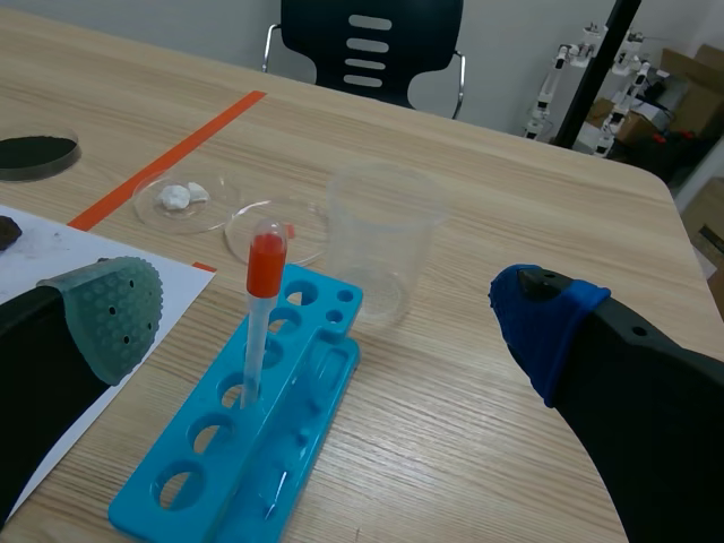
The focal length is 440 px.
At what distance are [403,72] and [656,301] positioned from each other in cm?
100.8

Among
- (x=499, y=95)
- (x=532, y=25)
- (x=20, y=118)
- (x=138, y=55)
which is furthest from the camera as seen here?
(x=499, y=95)

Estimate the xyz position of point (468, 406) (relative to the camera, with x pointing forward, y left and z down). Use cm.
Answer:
(28.8, -6.5, 9.0)

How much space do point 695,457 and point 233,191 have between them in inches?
16.08

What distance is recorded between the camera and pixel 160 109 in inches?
20.29

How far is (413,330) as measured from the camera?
32.8 centimetres

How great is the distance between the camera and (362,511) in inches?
9.14

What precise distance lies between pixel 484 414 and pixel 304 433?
0.387 ft

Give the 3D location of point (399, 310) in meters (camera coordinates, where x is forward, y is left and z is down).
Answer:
(0.321, -0.022, 0.030)

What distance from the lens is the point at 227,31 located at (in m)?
1.152

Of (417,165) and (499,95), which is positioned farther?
(499,95)

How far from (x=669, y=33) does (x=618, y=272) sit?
6.388ft

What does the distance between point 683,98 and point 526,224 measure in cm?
203.5

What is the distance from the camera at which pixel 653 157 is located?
1925mm

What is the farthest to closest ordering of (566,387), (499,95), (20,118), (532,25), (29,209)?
(499,95), (532,25), (20,118), (29,209), (566,387)

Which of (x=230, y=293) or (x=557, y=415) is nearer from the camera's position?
(x=557, y=415)

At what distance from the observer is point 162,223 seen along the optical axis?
0.373 metres

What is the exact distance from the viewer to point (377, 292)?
301 mm

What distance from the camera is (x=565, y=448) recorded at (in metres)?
0.276

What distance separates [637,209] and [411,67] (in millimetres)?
864

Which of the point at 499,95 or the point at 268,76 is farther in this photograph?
the point at 499,95

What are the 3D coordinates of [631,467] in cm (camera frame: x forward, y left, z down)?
(7.6, -4.6, 3.5)

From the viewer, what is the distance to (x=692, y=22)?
5.779 ft
